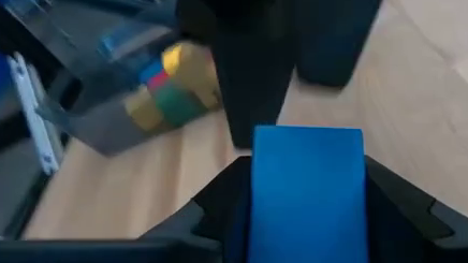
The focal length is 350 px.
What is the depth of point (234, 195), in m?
0.076
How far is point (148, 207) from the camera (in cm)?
29.3
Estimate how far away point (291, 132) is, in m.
0.095
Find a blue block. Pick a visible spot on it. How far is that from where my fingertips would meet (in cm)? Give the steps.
Where the fingertips would meet: at (302, 169), depth: about 10.9 cm
Blue block: at (308, 224), depth: about 8.5 cm
Forward = object depth - fingertip depth = 8.5 - 10.9 = -2.4 cm
Right of the fingertips: about -0.1 cm
Down from the fingertips: about 1.0 cm
Total distance = sqrt(forward^2 + right^2 + down^2) = sqrt((-2.4)^2 + (-0.1)^2 + 1.0^2) = 2.6 cm
